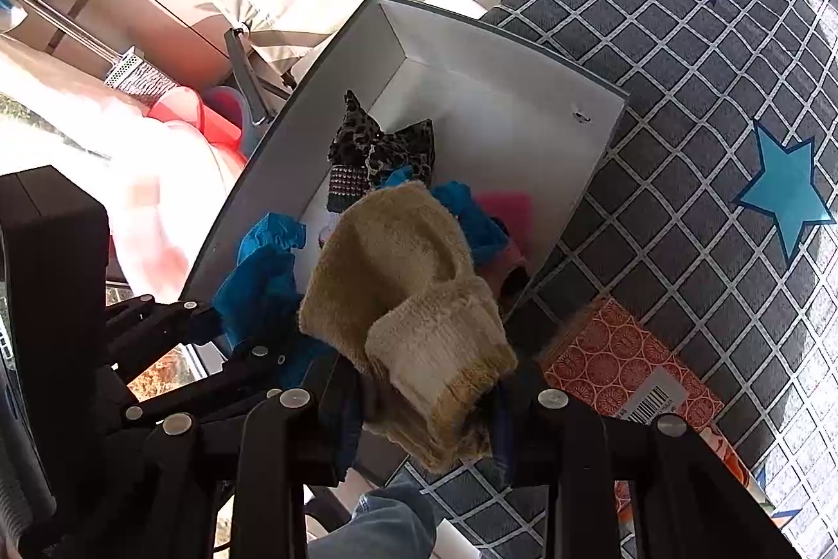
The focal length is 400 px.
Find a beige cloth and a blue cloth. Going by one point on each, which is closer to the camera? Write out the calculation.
Beige cloth: at (397, 297), depth ≈ 9.8 cm
Blue cloth: at (486, 238), depth ≈ 21.9 cm
Depths: 9.8 < 21.9
Closer: beige cloth
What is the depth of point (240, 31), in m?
0.648
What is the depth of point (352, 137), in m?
0.277
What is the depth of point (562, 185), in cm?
29.9
